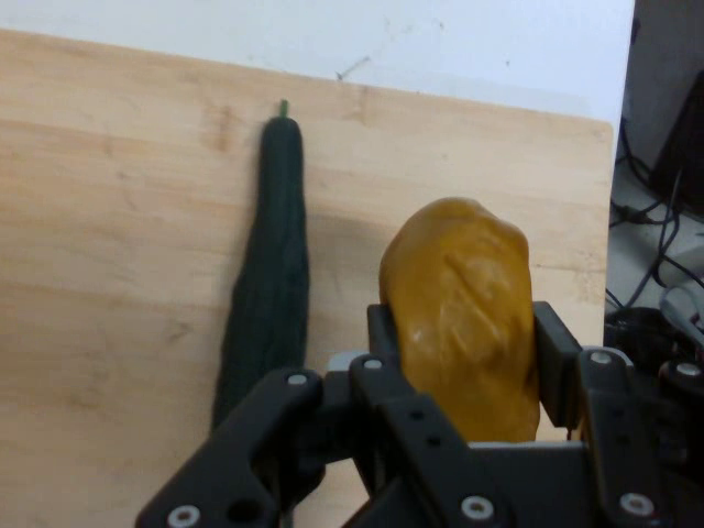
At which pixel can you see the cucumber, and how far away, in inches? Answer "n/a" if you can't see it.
(275, 275), 11 inches

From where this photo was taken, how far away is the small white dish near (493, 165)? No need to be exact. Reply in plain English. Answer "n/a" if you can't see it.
n/a

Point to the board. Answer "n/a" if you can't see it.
(110, 220)

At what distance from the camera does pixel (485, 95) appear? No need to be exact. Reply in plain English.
I'd estimate 14 inches.

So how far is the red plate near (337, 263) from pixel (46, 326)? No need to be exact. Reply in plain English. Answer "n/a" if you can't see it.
n/a

